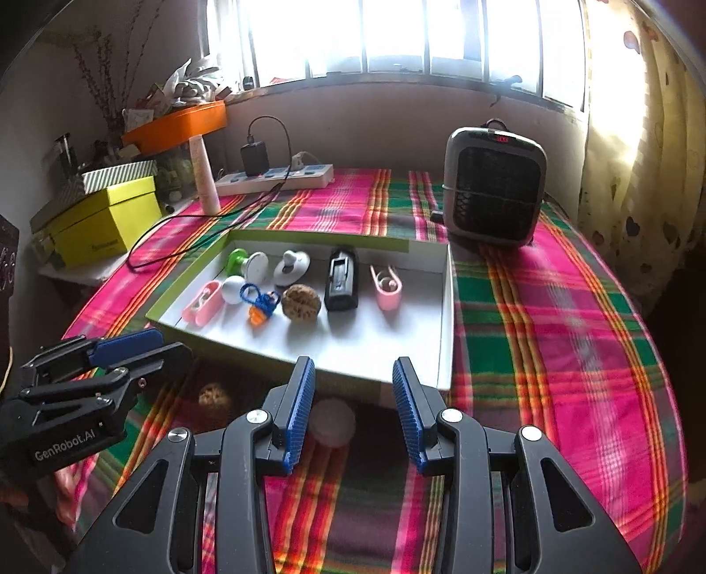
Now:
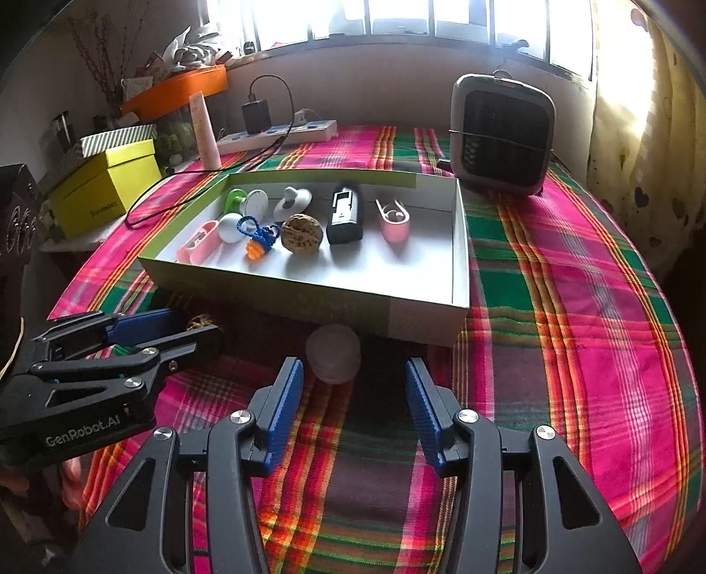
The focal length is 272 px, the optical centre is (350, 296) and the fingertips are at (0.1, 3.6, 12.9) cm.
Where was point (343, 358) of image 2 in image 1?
[340, 428]
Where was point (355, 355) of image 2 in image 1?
[351, 425]
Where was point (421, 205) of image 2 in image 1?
[414, 268]
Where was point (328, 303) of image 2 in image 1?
[327, 382]
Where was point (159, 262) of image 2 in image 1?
[165, 326]
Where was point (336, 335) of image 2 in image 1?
[333, 409]
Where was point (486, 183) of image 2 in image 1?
[477, 238]
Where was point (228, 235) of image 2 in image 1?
[231, 298]
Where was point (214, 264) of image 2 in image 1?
[218, 328]
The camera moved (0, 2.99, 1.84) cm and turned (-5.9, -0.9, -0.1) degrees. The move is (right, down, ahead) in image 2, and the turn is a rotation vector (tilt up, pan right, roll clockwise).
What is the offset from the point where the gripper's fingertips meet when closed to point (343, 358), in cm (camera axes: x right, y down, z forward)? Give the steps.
Same point in image 1: (340, 428)
Lens distortion: too large to triangulate
Depth by eye ≈ 12.8 cm
Right of the camera = (x - centre x) × depth / focal length = (343 - 350) × 12.8 / 272 = -0.3 cm
Down from the camera = (y - centre y) × depth / focal length = (358 - 296) × 12.8 / 272 = 2.9 cm
Offset = (right, down, depth) - fingertips = (-0.3, 2.9, 12.8) - (0.1, 3.6, 12.9) = (-0.4, -0.7, -0.1) cm
If I closed now, would that point be between the fingertips? yes
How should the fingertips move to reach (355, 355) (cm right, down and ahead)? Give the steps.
Same point in image 1: (351, 425)
Lens distortion: too large to triangulate
Depth by eye ≈ 12.9 cm
Right of the camera = (x - centre x) × depth / focal length = (355 - 350) × 12.9 / 272 = 0.2 cm
Down from the camera = (y - centre y) × depth / focal length = (355 - 296) × 12.9 / 272 = 2.8 cm
Offset = (right, down, depth) - fingertips = (0.2, 2.8, 12.9) - (0.1, 3.6, 12.9) = (0.1, -0.8, 0.0) cm
If I closed now, would that point be between the fingertips? yes
